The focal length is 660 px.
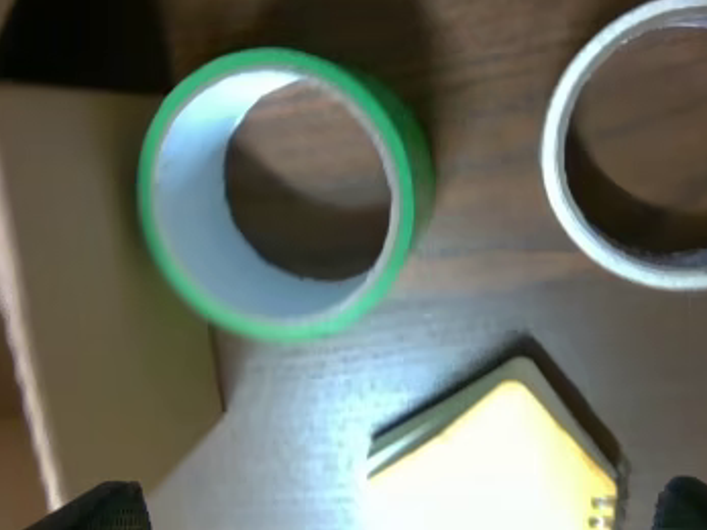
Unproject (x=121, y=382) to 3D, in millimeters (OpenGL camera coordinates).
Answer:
(-73, -37, -214)

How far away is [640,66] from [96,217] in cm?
18.2

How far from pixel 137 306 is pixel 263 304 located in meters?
0.041

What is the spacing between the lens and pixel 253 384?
0.278 metres

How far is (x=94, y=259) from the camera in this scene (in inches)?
8.02

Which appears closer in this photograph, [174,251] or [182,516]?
[174,251]

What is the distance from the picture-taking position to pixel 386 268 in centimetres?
20.2

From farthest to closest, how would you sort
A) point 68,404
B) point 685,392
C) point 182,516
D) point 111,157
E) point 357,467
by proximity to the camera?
point 182,516, point 357,467, point 685,392, point 111,157, point 68,404

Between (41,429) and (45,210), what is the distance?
59 mm

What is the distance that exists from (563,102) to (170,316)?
154 millimetres

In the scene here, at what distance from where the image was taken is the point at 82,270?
0.198 meters

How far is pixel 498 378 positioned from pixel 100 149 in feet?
0.510

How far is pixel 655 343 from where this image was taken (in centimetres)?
23.5

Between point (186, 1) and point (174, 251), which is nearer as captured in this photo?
point (174, 251)

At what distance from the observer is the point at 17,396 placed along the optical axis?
30.7 cm

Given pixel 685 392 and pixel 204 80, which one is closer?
pixel 204 80

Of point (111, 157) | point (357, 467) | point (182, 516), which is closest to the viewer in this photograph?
point (111, 157)

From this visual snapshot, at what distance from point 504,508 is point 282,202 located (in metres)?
0.143

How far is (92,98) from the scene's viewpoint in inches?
8.17

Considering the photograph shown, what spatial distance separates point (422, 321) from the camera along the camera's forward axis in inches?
10.02

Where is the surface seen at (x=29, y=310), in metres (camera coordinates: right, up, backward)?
(-0.084, -0.012, -0.177)

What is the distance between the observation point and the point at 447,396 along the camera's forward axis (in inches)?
10.20

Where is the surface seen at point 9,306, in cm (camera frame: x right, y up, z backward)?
(-8.8, -1.1, -17.4)
